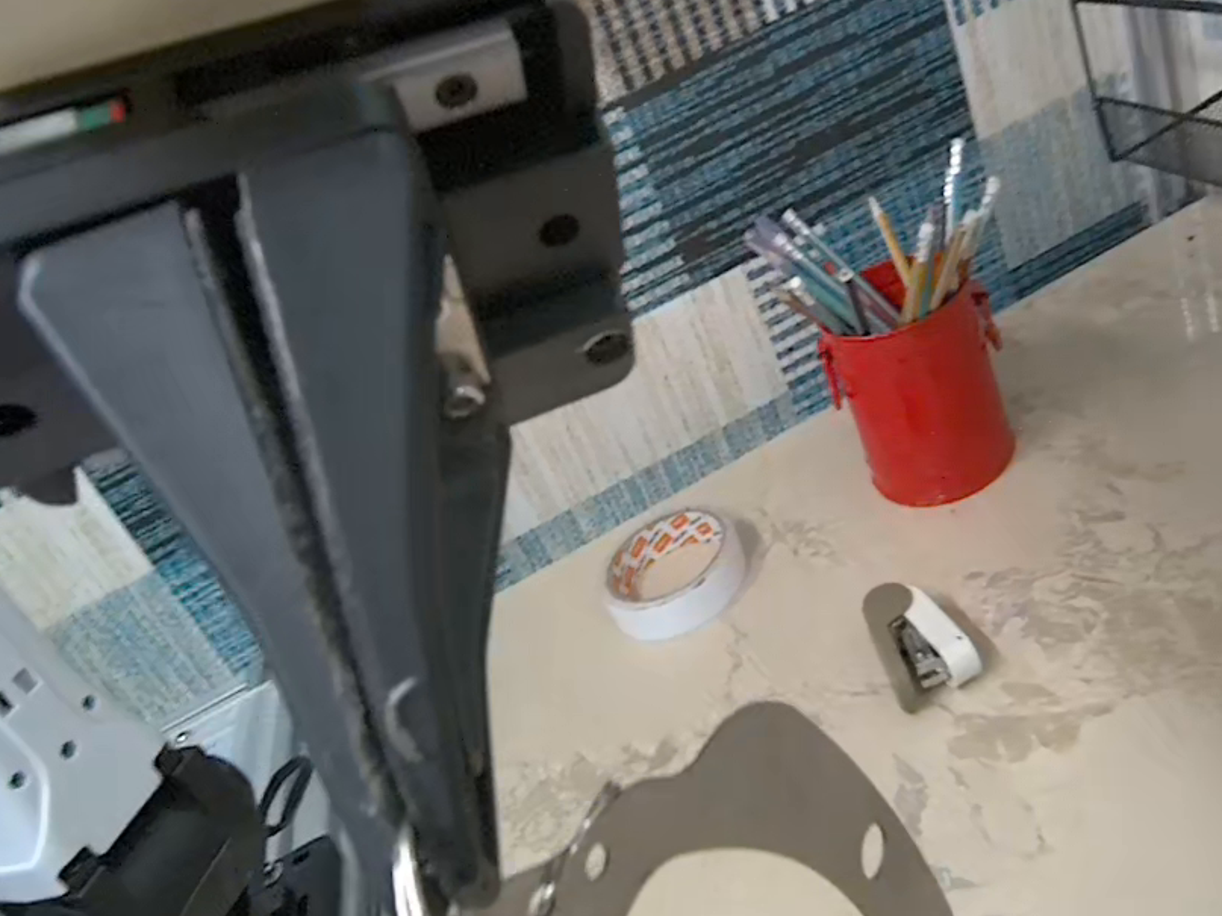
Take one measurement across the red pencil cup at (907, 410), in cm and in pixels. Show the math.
Actual size ≈ 8.4 cm
Edge pixels: (858, 429), (995, 378)
Size in pixels = √((995 − 858)² + (429 − 378)²) = 146 px
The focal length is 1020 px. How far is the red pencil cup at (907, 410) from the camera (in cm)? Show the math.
Distance = focal length × actual size ÷ size in pixels = 1020 × 8.4 ÷ 146 = 58.7 cm
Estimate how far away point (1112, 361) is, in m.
0.67
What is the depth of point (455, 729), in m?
0.12
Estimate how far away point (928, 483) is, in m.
0.61
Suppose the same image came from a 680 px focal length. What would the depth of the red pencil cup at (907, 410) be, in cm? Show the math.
Distance = focal length × actual size ÷ size in pixels = 680 × 8.4 ÷ 146 = 39.1 cm
